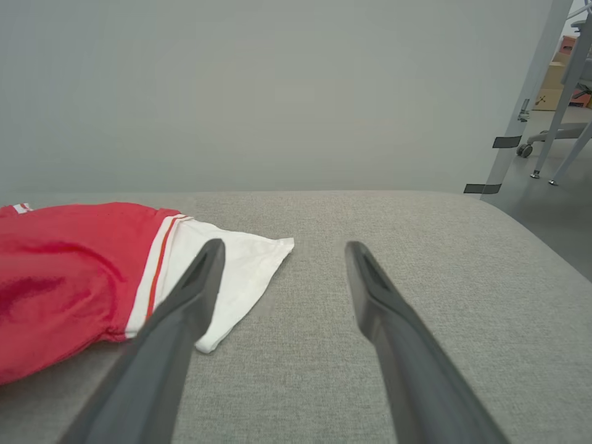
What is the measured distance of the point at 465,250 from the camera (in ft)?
1.031

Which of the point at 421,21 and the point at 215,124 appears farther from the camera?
the point at 215,124

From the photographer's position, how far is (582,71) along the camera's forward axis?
127.2cm

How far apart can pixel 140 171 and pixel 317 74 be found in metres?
0.405

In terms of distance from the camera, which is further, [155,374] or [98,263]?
[98,263]

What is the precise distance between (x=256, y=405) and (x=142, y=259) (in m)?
0.148

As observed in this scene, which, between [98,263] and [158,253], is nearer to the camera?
[98,263]

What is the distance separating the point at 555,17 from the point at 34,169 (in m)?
1.001

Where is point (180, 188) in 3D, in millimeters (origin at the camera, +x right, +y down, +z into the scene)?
(-246, -71, 631)

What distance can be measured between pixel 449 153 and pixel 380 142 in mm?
127

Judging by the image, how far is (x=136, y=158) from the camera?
1.963 feet

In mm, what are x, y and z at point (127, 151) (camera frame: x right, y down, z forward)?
(-343, -144, 590)

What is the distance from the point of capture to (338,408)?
6.86 inches

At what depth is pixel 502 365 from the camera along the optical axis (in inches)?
8.05

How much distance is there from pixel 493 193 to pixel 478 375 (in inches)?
20.22

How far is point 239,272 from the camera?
0.846 ft

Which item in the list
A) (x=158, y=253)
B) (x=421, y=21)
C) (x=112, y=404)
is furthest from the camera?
(x=421, y=21)

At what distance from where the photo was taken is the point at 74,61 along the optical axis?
0.497 meters

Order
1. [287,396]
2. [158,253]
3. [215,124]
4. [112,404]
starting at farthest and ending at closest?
1. [215,124]
2. [158,253]
3. [287,396]
4. [112,404]

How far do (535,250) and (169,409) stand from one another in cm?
38.8

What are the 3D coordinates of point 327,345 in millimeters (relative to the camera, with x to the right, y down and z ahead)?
(21, 85, 208)

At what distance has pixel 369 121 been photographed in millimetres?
541

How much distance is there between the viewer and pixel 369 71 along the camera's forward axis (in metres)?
0.495
